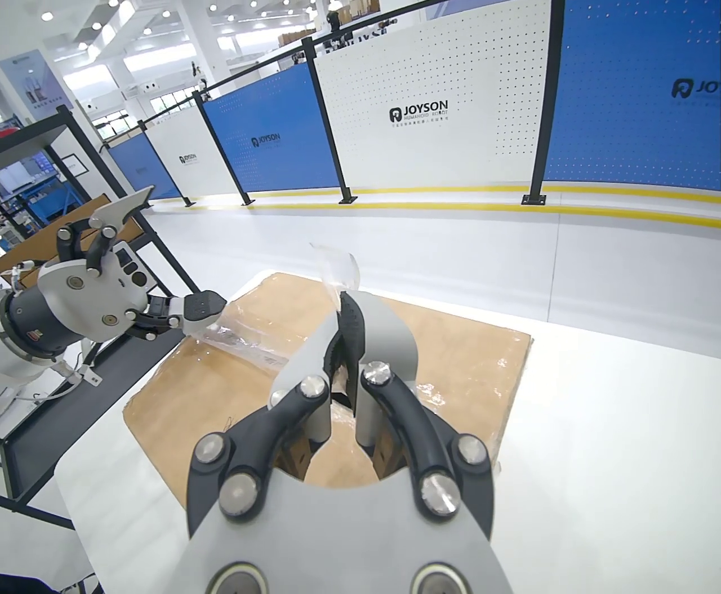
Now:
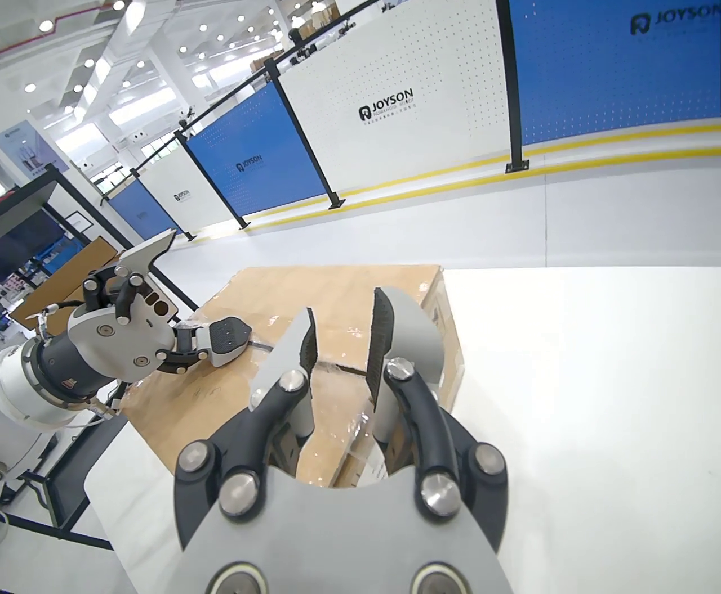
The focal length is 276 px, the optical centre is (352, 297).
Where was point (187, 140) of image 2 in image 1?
[204, 103]
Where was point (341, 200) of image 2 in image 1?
[353, 197]
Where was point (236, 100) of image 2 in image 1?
[260, 75]
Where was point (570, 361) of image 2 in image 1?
[616, 447]
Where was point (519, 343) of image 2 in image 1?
[564, 416]
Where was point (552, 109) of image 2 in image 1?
[580, 151]
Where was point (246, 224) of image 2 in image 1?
[250, 201]
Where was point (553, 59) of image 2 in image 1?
[592, 103]
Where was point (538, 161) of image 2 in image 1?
[554, 199]
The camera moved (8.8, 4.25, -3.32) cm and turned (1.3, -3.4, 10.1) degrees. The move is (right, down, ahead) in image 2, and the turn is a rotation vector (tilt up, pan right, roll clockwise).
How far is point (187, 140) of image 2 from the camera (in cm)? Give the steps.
In image 1: (204, 103)
Lens distortion: too large to triangulate
Depth ≈ 241.4 cm
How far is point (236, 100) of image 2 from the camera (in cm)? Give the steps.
In image 1: (260, 75)
Lens distortion: too large to triangulate
Depth ≈ 212.5 cm
